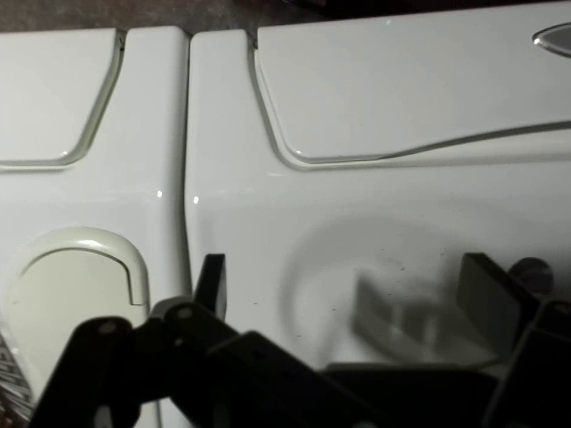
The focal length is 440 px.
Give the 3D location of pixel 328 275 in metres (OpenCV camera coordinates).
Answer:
(0.036, 0.054, 0.381)

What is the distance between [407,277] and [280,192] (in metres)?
0.130

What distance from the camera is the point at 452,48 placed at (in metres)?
0.391

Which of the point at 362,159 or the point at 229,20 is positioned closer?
the point at 362,159

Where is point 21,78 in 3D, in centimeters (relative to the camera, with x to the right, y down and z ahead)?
(-24.9, -12.8, 39.9)

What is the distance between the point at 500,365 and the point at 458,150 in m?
0.190

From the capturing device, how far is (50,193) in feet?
1.235

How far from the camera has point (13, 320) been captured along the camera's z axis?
0.396 metres

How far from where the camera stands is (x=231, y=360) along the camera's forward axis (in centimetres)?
8.9

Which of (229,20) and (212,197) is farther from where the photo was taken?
(229,20)

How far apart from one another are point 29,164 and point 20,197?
1.20 inches

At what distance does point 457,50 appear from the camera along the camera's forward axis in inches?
15.35

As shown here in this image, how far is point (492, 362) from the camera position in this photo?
1.229 feet

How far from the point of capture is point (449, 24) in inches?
15.69

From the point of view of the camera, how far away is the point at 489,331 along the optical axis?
14.3 cm

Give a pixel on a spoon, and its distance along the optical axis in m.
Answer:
[531, 273], 0.353 m

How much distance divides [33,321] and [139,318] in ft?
0.334

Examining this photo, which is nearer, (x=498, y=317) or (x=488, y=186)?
(x=498, y=317)
